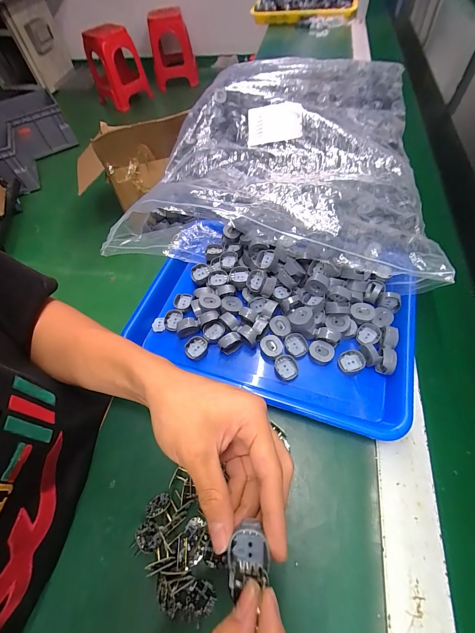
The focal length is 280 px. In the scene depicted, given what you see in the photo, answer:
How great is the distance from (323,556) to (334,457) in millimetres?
80

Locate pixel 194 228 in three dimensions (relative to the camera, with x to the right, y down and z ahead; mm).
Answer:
(-68, -137, 432)

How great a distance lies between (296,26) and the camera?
0.95 m

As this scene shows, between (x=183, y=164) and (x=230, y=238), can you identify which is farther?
(x=183, y=164)

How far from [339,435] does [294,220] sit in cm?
25.5

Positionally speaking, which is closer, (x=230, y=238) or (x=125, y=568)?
(x=125, y=568)

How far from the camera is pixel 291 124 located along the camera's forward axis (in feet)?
1.66

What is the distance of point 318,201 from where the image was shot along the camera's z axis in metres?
0.35

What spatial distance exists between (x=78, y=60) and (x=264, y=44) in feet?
6.02

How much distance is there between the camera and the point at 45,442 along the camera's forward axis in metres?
0.23

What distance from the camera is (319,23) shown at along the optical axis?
0.94 metres

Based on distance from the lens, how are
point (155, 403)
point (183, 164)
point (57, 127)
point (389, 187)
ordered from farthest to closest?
point (57, 127), point (183, 164), point (389, 187), point (155, 403)

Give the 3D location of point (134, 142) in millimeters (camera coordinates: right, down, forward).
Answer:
(-418, -710, 1123)

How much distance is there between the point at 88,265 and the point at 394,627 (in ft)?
5.53

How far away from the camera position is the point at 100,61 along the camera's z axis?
1.96m

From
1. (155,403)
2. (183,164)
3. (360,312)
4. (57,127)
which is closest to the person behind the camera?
(155,403)

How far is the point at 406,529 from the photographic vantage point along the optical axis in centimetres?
24.5

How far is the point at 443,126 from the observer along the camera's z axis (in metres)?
1.15

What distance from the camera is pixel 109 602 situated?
0.783ft

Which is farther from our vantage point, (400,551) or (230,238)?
(230,238)

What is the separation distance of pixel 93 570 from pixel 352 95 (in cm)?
83.7

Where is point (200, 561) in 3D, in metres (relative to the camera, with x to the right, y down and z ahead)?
(-0.033, 0.216, 0.242)

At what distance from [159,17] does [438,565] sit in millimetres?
2767
